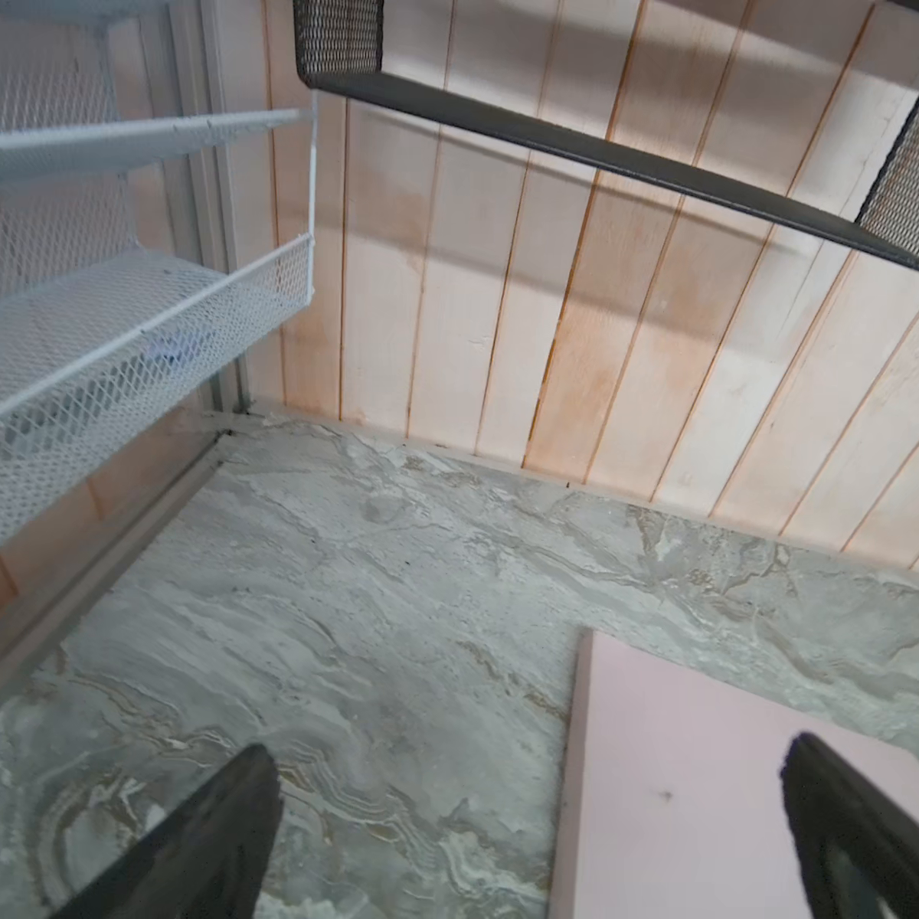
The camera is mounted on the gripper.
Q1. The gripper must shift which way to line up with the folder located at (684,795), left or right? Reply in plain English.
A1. With the gripper as reference, the folder located at (684,795) sits to the right.

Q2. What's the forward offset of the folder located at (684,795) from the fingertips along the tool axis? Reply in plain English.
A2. Moving straight along its axis, the tool tip reaches the level of the folder located at (684,795) after 12.3 cm.

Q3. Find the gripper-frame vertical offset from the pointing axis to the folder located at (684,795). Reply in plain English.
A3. To bring the jaws onto the folder located at (684,795) vertically in the wrist view, the gripper should travel 19.7 cm down.

